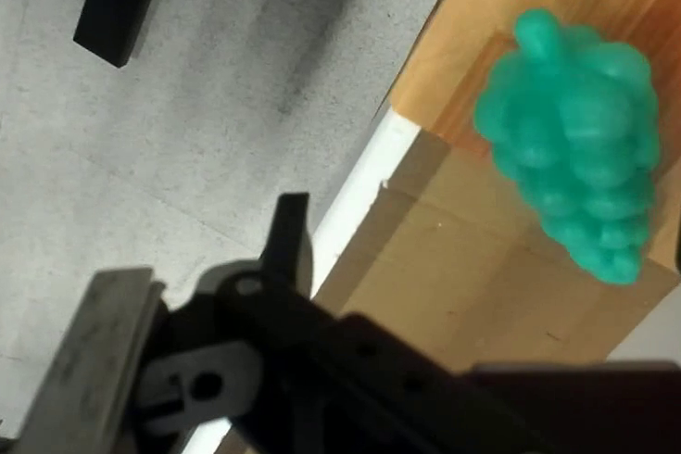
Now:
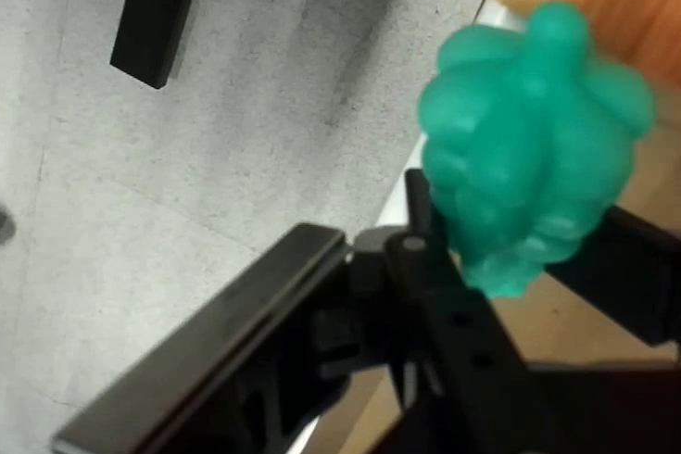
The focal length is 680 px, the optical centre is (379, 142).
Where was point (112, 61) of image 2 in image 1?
[75, 37]
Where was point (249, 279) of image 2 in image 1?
on the gripper
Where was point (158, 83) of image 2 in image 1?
[120, 62]
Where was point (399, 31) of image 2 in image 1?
[353, 30]
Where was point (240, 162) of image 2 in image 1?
[195, 141]
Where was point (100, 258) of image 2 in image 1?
[54, 222]
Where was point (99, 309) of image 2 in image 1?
[50, 271]
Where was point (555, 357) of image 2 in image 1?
[448, 345]
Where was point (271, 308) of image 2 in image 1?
on the gripper
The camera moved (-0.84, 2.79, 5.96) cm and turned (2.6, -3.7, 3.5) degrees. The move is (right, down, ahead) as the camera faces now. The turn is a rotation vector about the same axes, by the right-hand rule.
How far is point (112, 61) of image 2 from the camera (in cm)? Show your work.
In image 1: (75, 37)
Lens distortion: small
Corrected for the turn = (75, 37) rotated by (-2.6, 3.7, -3.5) degrees = (123, 88)
Parallax in y = 88 - 61 = 27 px
Pixels from centre = 88 - 142 = -54 px
Depth = (focal length * move down - pixels from centre * move ahead) / parallax = (680 * 2.79 - (-54) * 5.96) / 27 = (1897.2 - (-321.84)) / 27 = 2219.04 / 27 = 82.2 cm
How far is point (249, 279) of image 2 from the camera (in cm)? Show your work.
In image 1: it moves with the camera, so can't triangulate
Depth ~ 11.5 cm
